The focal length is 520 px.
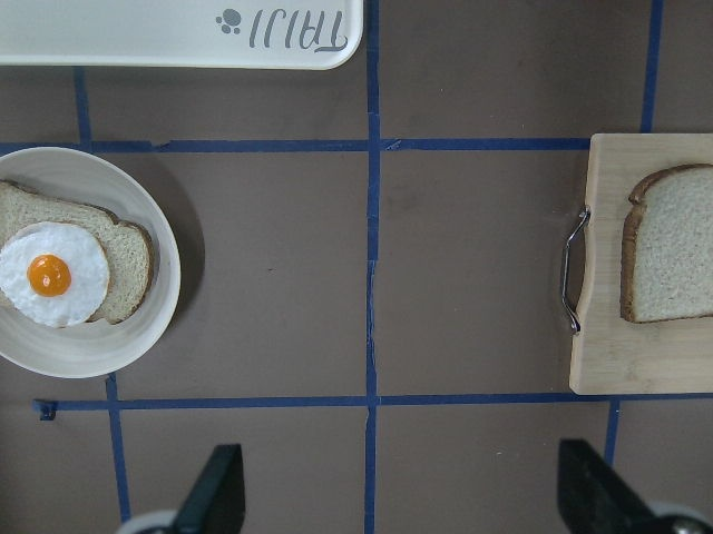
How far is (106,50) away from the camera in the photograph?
42.2 centimetres

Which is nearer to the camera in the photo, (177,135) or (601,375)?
(177,135)

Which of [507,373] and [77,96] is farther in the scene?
[507,373]

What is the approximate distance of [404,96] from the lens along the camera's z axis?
437mm

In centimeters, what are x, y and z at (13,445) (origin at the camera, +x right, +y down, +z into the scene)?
(-33.1, 17.1, 49.3)

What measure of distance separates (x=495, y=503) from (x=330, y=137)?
391mm

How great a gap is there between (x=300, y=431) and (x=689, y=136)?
43.5 cm

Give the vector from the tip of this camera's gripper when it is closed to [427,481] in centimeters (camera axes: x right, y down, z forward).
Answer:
(5.6, 15.4, 35.1)

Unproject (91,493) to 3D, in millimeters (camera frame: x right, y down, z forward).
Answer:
(-261, 222, 505)

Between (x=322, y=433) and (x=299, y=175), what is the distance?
0.804ft

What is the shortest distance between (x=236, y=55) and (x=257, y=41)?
0.067ft

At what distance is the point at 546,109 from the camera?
1.453ft

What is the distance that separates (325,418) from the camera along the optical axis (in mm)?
495

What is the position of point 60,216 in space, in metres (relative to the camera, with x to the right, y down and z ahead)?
(-0.249, -0.042, 0.432)

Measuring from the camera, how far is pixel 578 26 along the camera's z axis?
0.43 meters

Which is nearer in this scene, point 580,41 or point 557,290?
point 580,41

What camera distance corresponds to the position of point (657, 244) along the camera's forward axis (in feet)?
1.46

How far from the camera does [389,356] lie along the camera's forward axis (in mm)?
484

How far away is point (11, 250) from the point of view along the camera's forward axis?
42.9cm

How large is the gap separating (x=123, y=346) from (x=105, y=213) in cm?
11.9

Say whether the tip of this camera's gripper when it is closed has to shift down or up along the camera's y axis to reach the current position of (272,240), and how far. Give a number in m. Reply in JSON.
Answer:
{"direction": "up", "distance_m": 0.081}

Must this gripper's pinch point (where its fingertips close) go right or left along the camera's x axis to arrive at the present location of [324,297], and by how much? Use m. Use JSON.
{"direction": "left", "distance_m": 0.043}

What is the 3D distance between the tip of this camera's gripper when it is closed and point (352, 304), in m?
0.31

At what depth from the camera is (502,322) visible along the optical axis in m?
0.48

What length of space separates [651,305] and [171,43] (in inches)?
18.31
